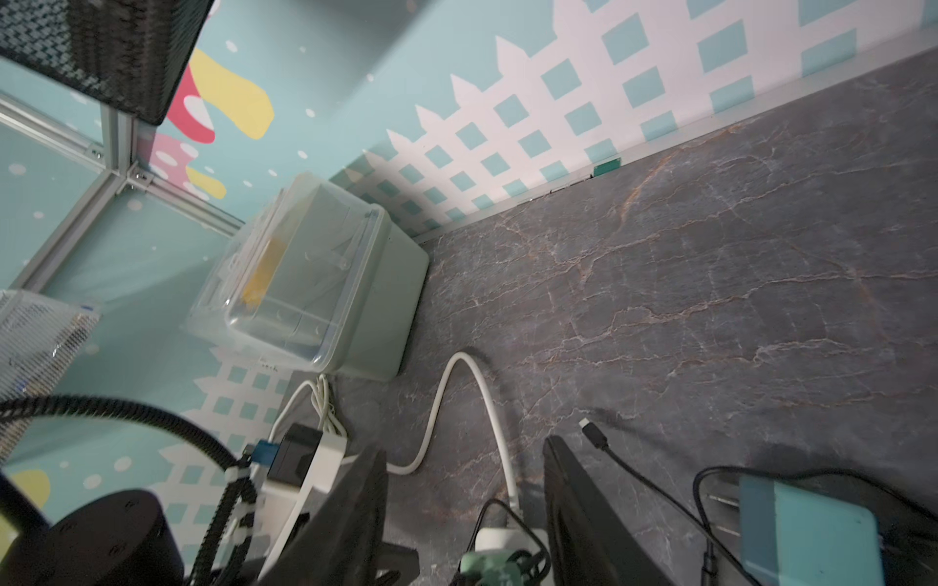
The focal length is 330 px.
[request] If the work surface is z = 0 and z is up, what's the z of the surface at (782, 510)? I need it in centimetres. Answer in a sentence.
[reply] The surface at (782, 510) is 2.6 centimetres above the work surface.
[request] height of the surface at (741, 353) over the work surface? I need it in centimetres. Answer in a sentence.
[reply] The surface at (741, 353) is 0.0 centimetres above the work surface.
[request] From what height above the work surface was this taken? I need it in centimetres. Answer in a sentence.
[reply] The lens's height over the work surface is 27.6 centimetres.
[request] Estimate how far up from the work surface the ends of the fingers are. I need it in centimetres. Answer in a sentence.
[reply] To bring its tips level with the work surface, the hand must descend 19.5 centimetres.
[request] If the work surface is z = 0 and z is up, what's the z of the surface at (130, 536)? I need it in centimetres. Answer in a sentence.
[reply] Measured up from the work surface, the surface at (130, 536) is at 22.6 centimetres.
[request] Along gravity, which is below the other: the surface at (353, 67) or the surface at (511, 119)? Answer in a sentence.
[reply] The one that's lower is the surface at (511, 119).
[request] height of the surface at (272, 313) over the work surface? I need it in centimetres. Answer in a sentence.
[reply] Measured up from the work surface, the surface at (272, 313) is at 17.9 centimetres.
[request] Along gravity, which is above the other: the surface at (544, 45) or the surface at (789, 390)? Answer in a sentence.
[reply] Of the surface at (544, 45) and the surface at (789, 390), the surface at (544, 45) is higher.
